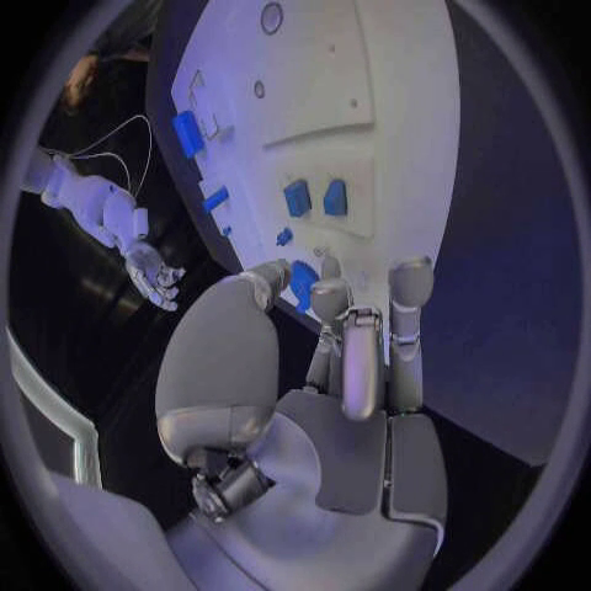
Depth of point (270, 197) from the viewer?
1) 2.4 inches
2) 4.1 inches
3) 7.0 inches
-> 3
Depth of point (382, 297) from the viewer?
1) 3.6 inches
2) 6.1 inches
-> 2
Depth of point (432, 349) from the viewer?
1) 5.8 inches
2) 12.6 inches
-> 1
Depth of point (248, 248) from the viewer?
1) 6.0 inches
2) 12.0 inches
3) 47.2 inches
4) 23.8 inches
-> 2
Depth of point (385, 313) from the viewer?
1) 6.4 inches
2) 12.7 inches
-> 1
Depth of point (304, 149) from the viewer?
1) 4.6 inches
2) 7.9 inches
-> 1
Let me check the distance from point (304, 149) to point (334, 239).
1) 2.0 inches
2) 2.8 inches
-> 2
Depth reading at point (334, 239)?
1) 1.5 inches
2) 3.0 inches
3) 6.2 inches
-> 3
